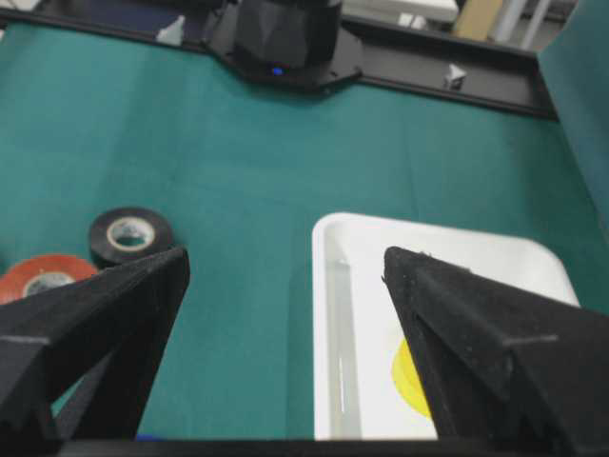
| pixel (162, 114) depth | 0.624 m |
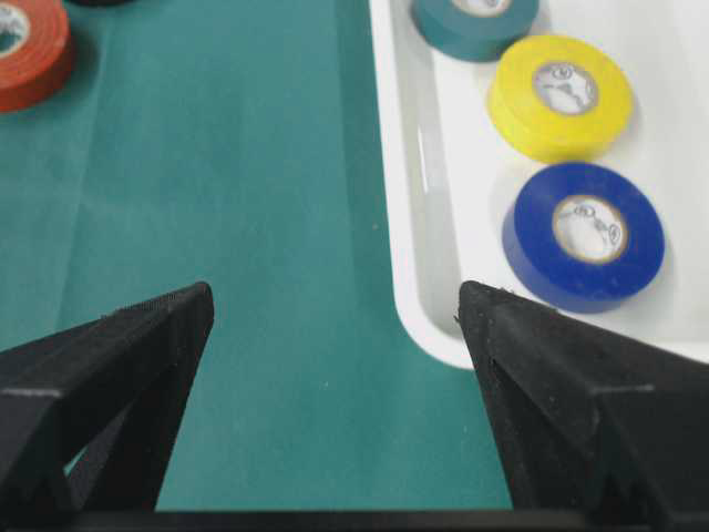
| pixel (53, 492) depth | 0.090 m |
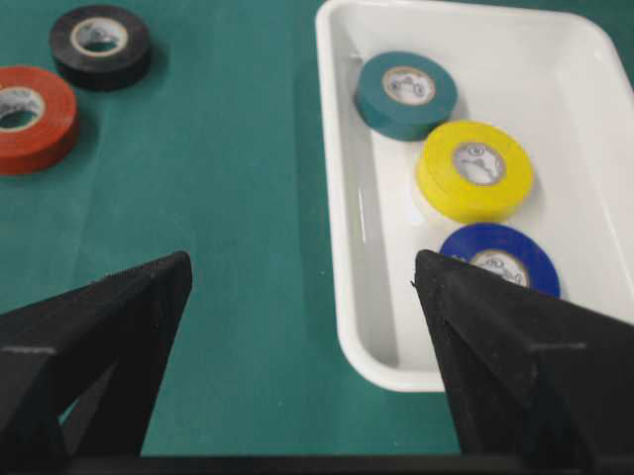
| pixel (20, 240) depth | 0.361 m |
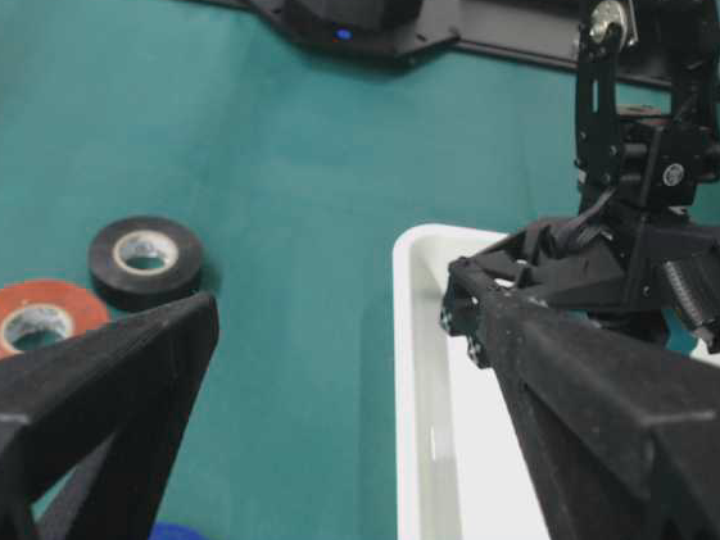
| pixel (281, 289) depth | 0.499 m |
